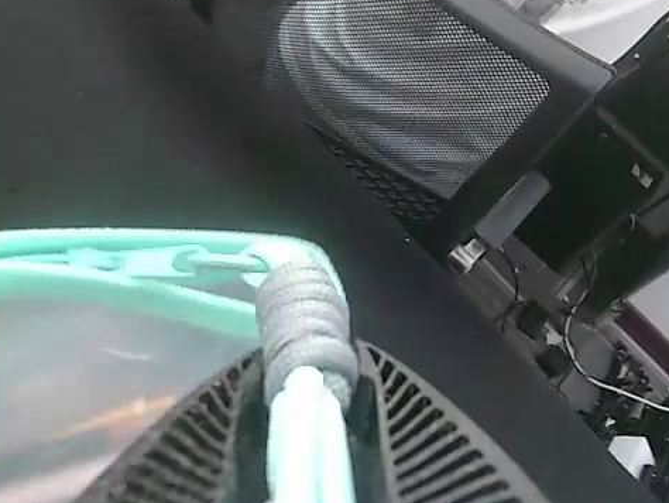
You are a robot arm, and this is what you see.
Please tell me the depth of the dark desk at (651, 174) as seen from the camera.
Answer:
Roughly 1237 mm from the viewpoint.
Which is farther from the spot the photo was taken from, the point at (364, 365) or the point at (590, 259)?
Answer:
The point at (590, 259) is further away.
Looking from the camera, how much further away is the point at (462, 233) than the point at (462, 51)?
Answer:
Looks like 123 mm.
